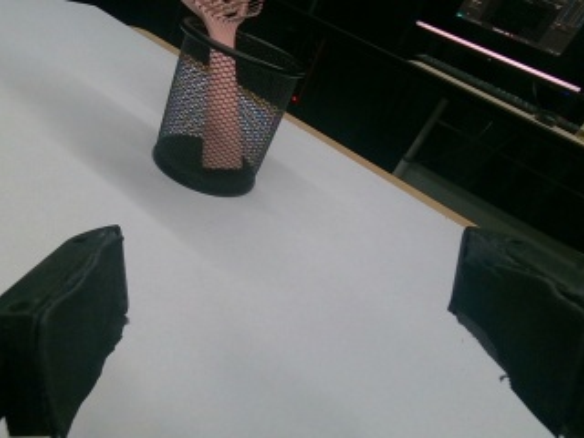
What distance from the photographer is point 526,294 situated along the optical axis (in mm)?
75

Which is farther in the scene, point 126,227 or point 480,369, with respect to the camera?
point 480,369

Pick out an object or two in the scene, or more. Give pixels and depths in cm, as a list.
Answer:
- brush handle [219,101]: 24.9 cm

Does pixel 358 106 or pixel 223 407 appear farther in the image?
pixel 358 106

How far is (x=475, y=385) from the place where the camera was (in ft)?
0.762

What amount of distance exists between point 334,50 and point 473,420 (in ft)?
5.877

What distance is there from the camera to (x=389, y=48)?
1507 mm

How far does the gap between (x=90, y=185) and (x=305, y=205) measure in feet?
0.546

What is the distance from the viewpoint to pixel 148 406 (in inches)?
5.63

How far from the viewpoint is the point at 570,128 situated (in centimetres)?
126.4

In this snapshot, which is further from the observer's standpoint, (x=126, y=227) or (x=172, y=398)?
(x=126, y=227)

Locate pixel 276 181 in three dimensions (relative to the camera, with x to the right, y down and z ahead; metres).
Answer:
(-0.014, -0.032, 0.345)

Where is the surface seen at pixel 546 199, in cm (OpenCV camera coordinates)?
(95.2, -7.2, 158.3)

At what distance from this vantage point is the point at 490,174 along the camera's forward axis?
5.393ft

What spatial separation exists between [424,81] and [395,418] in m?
1.071

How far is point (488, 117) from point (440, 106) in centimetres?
55.3

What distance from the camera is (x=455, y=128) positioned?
163.6 centimetres

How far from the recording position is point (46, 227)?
0.624 feet
